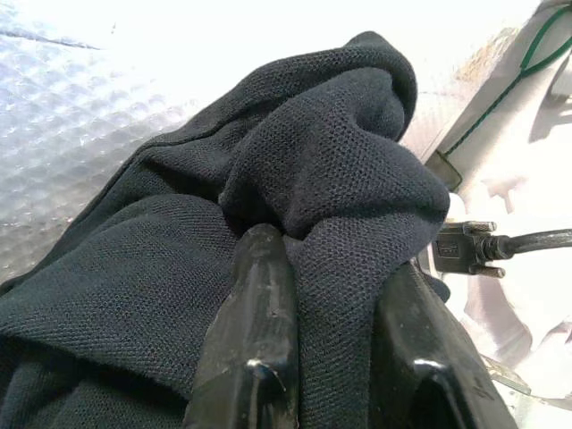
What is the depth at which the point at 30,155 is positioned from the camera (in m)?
0.158

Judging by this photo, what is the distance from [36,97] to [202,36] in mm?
76

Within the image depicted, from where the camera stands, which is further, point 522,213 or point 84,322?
point 522,213

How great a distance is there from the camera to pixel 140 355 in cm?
7.6

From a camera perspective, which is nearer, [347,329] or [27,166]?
[347,329]

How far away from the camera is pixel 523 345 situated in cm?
37.9

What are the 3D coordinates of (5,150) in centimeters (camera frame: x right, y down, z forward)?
(-12.1, -2.7, 15.2)

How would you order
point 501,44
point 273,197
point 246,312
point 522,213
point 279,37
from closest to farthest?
point 246,312
point 273,197
point 279,37
point 501,44
point 522,213

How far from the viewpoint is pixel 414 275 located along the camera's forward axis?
0.213ft

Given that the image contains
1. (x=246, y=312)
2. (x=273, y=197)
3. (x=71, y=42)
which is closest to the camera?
(x=246, y=312)

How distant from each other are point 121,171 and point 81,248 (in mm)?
50

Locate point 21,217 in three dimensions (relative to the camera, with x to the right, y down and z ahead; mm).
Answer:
(-130, 2, 174)

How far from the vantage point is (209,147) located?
0.374ft

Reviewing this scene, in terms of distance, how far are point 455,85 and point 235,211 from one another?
286mm

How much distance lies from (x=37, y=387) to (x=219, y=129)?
0.083 meters

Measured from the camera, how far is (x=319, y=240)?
0.230ft

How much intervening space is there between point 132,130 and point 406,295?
0.516 feet

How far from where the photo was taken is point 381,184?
0.071m

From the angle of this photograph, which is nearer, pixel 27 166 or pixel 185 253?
pixel 185 253

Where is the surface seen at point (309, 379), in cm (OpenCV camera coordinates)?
(0.3, 2.8, 6.1)

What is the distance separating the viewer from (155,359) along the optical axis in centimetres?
7.5

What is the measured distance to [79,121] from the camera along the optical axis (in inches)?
6.26

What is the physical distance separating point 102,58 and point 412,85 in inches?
5.01
